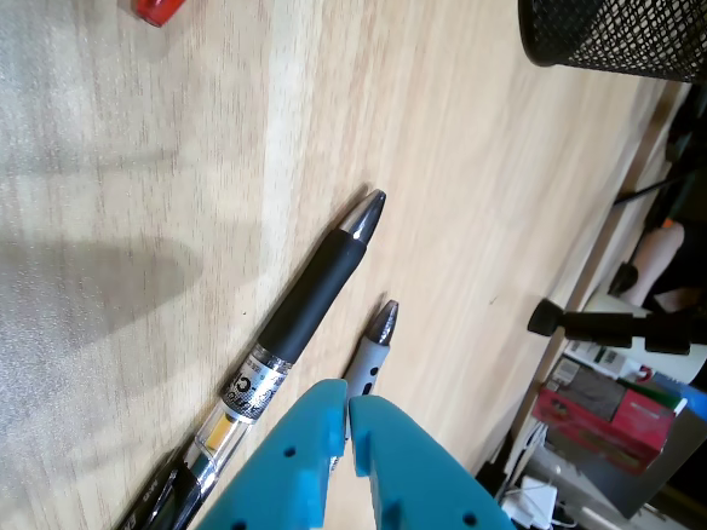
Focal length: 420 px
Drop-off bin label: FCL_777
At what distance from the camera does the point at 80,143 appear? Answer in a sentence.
The camera is separated from the point at 80,143 by 81 millimeters.
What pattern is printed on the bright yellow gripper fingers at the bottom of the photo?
The gripper fingers are teal blue rather than yellow, and they are plain with no printed pattern.
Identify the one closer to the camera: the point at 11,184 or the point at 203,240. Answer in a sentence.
Between the point at 11,184 and the point at 203,240, the one that comes first in depth is the point at 11,184.
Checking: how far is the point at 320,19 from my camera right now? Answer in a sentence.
The z-distance from the camera to the point at 320,19 is 117 millimeters.
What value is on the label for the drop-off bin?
FCL_777
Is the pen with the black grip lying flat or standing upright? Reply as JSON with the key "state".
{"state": "lying flat"}
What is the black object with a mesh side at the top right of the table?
It is a mesh container, like a desk pen holder.
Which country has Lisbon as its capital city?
Lisbon is the capital of Portugal.
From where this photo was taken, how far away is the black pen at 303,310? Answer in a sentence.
From the lens, the black pen at 303,310 is about 141 millimeters away.
